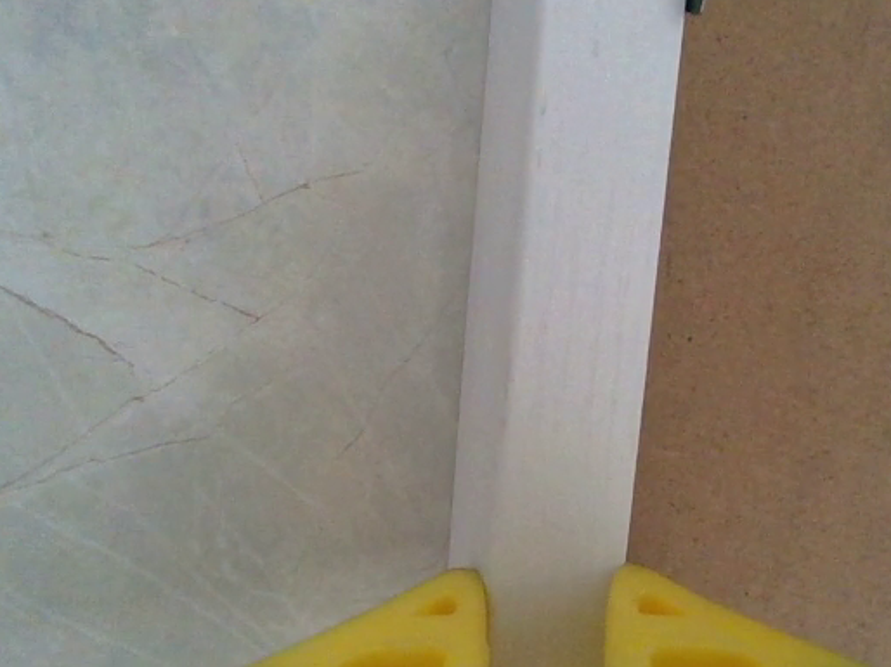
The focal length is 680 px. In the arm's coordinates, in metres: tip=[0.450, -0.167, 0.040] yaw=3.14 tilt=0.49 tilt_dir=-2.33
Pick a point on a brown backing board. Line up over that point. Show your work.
Brown backing board: pixel (871, 463)
Where the gripper would land: (545, 611)
Offset right in the picture ≈ 0.066 m
Offset up in the picture ≈ 0.012 m
Picture right, in the arm's axes = (cos(yaw), sin(yaw)) = (cos(3.14), sin(3.14)) = (-1.000, 0.002)
Picture up, in the arm's axes = (-sin(yaw), cos(yaw)) = (-0.002, -1.000)
Move = offset right * picture right + offset up * picture up = 0.066 * (-1.000, 0.002) + 0.012 * (-0.002, -1.000) = (-0.066, -0.012) m
New position = tip + move = (0.450, -0.167) + (-0.066, -0.012) = (0.384, -0.179) m
Length of the move = sqrt((-0.066)^2 + (-0.012)^2) = 0.067 m
Lined up before the move (within 0.02 m)? 0.067 >= 0.02, so no
